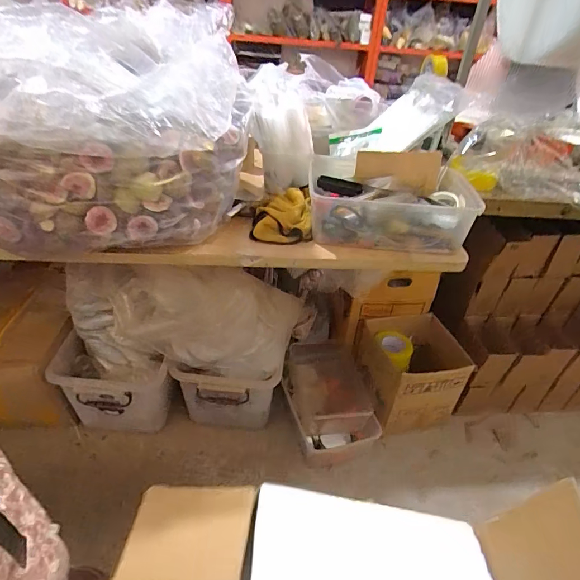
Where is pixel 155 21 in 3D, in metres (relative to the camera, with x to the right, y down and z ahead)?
(-0.293, -0.586, 0.885)

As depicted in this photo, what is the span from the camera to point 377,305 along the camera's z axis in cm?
130.1

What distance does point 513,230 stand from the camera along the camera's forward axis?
3.380ft

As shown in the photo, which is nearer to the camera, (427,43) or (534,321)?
(534,321)

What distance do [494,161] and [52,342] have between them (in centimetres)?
129.4

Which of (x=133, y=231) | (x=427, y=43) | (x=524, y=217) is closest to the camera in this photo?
(x=133, y=231)

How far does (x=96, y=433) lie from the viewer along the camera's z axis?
1.301 metres

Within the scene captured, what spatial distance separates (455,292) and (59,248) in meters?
1.063

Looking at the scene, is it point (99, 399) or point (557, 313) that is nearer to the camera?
point (99, 399)

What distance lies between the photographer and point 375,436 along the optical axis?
118.6cm

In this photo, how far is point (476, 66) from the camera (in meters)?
1.071

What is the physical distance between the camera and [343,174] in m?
0.969

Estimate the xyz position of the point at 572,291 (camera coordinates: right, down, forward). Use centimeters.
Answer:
(89.0, 0.4, 127.7)

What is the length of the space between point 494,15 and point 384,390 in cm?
119.4

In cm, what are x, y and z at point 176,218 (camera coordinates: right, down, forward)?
(-21.1, -13.3, 75.2)

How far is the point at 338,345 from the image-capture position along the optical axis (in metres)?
1.396

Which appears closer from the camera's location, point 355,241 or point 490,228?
point 355,241

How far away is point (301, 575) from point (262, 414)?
714 mm

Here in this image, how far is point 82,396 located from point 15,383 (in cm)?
17.8

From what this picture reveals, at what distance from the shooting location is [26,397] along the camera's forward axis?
1.147m

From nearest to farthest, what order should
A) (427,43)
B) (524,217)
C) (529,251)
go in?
(524,217) → (529,251) → (427,43)

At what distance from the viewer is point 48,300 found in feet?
4.372

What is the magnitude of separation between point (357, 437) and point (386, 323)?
0.359m
